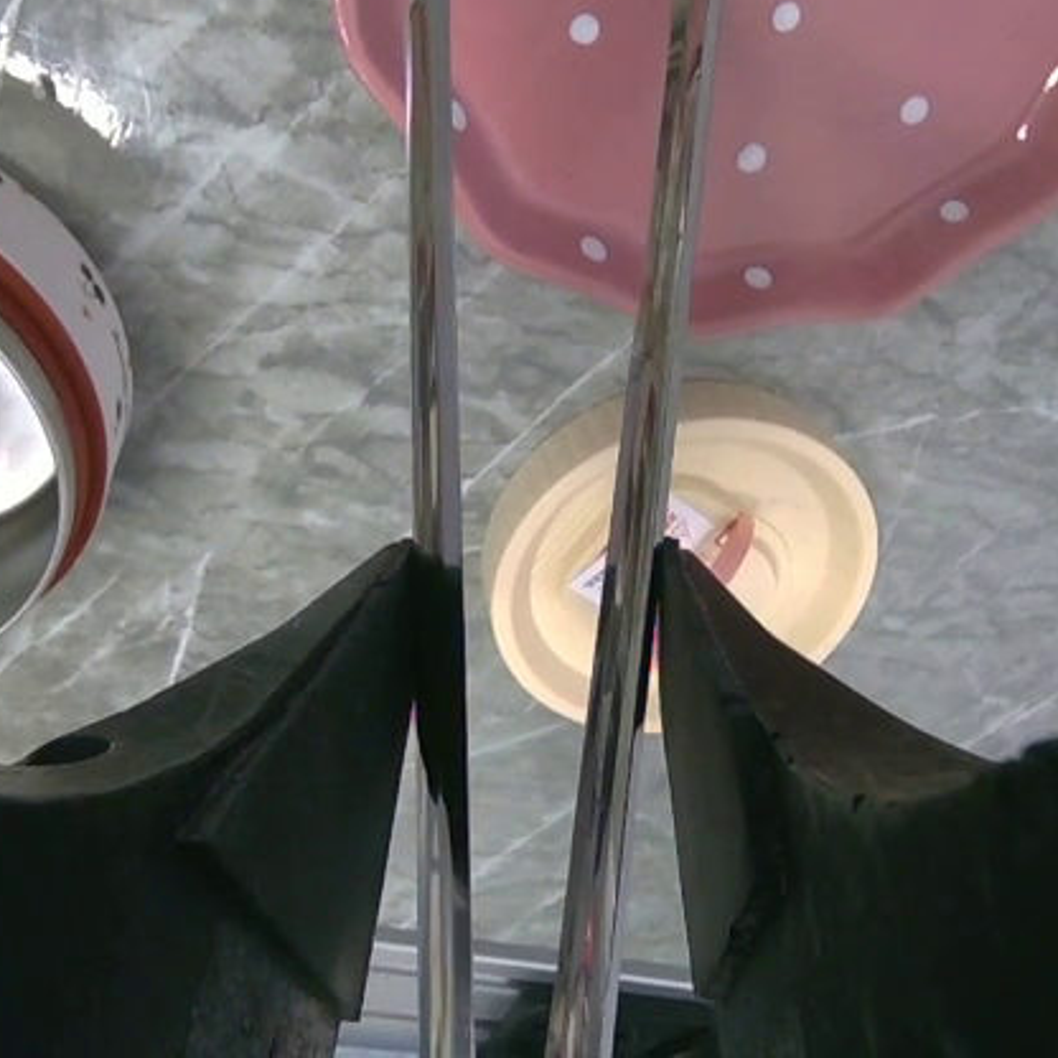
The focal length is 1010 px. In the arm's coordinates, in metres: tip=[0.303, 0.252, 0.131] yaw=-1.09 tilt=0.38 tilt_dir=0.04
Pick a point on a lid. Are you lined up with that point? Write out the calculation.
Lid: at (769, 504)
Spot straight below the gripper: (474, 277)
Gap right in the picture: about 0.079 m
Gap up in the picture: about -0.071 m
Picture right, in the arm's axes = (cos(yaw), sin(yaw)) = (cos(-1.09), sin(-1.09)) = (0.462, -0.887)
Picture up, in the arm's axes = (-sin(yaw), cos(yaw)) = (0.887, 0.462)
Move = gap right * picture right + gap up * picture up = 0.079 * (0.462, -0.887) + (-0.071) * (0.887, 0.462) = (-0.026, -0.103) m
New position = tip + move = (0.303, 0.252) + (-0.026, -0.103) = (0.277, 0.149) m
Distance to move = sqrt((-0.026)^2 + (-0.103)^2) = 0.106 m
Lined up (within 0.02 m)? 0.106 >= 0.02, so no
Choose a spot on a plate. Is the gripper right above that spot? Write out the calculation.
Plate: at (944, 34)
Spot straight below the gripper: (474, 277)
Gap right in the picture: about 0.110 m
Gap up in the picture: about 0.055 m
Picture right, in the arm's axes = (cos(yaw), sin(yaw)) = (cos(-1.09), sin(-1.09)) = (0.462, -0.887)
Picture up, in the arm's axes = (-sin(yaw), cos(yaw)) = (0.887, 0.462)
Move = gap right * picture right + gap up * picture up = 0.110 * (0.462, -0.887) + 0.055 * (0.887, 0.462) = (0.100, -0.072) m
New position = tip + move = (0.303, 0.252) + (0.100, -0.072) = (0.403, 0.180) m
Distance to move = sqrt(0.100^2 + (-0.072)^2) = 0.123 m
Lined up (within 0.02 m)? 0.123 >= 0.02, so no
